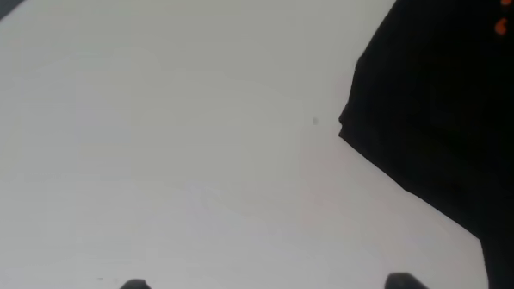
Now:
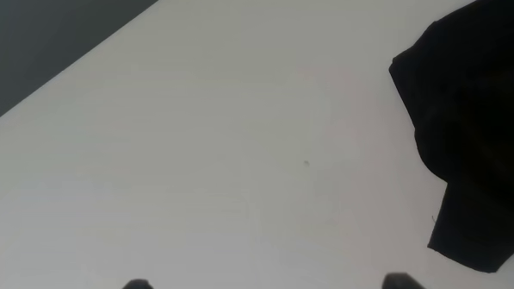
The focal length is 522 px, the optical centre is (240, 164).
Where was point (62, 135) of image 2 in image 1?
[16, 89]
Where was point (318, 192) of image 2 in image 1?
[327, 158]
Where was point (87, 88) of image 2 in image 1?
[43, 30]
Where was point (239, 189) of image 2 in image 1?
[231, 154]
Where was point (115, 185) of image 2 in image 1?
[82, 151]
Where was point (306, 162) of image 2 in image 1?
[312, 120]
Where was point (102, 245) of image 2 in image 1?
[70, 222]
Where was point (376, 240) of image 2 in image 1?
[399, 215]
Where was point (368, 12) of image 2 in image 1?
out of view
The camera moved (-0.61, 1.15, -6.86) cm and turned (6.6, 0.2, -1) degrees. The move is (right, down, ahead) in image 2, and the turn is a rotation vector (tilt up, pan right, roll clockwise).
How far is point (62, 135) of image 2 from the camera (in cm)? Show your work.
Match in image 1: (16, 89)
Lens distortion: small
Without the rotation = (16, 89) rotated by (-6.6, -0.2, 1) degrees = (17, 146)
Disparity in x = 17 - 62 = -45 px
Pixels from centre = 17 - 240 = -223 px
Depth = (focal length * move right - pixels from centre * move ahead) / disparity = (522 * (-0.61) - (-223) * (-6.86)) / (-45) = (-318.42 - 1529.78) / (-45) = -1848.2 / (-45) = 41.1 cm
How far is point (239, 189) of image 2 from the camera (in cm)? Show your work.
Match in image 1: (231, 154)
Lens distortion: small
Without the rotation = (231, 154) rotated by (-6.6, -0.2, 1) degrees = (229, 214)
Disparity in y = 214 - 189 = 25 px
Pixels from centre = 214 - 164 = 50 px
Depth = (focal length * move down - pixels from centre * move ahead) / disparity = (522 * 1.15 - 50 * (-6.86)) / 25 = (600.3 - (-343)) / 25 = 943.3 / 25 = 37.7 cm
